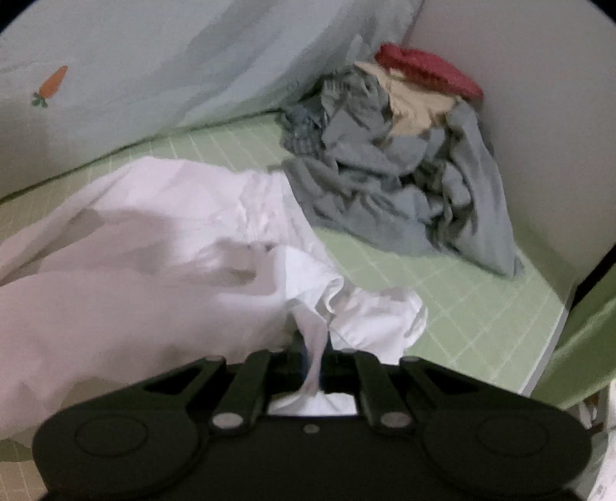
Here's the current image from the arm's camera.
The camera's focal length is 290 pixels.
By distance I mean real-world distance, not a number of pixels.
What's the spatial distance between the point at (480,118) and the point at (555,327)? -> Around 45.2 centimeters, point to point.
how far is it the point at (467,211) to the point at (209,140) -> Just about 43.0 centimeters.
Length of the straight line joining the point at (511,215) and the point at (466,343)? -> Estimated: 39.1 centimeters.
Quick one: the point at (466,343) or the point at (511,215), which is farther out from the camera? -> It would be the point at (511,215).
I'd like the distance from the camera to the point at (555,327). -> Maybe 31.8 centimeters.
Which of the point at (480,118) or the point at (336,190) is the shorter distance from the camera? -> It looks like the point at (336,190) is nearer.
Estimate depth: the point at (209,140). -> Approximately 45.0 centimeters.
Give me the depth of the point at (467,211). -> Looks like 32.1 centimeters.
